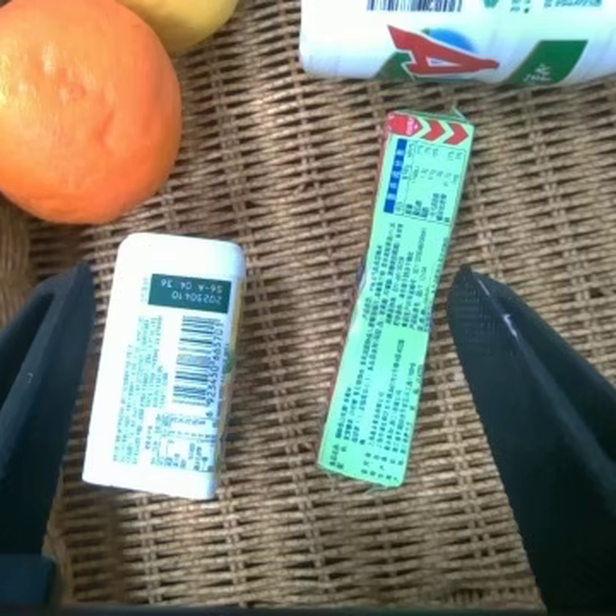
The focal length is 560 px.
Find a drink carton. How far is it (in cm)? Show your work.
Position in the image: (168, 363)
Edge pixels: (147, 492), (181, 236)
Size in the image = sqrt((181 - 147)**2 + (492 - 236)**2) = 258 px
Physical size ~ 7.8 cm
Depth = focal length * physical size / size in the image = 560 * 7.8 / 258 = 16.9 cm
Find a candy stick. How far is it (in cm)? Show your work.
Position in the image: (394, 295)
Edge pixels: (359, 480), (432, 112)
Size in the image = sqrt((432 - 359)**2 + (480 - 112)**2) = 375 px
Physical size ~ 12.7 cm
Depth = focal length * physical size / size in the image = 560 * 12.7 / 375 = 19.0 cm
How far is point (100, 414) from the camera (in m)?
0.170
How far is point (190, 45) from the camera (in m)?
0.204
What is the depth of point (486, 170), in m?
0.211
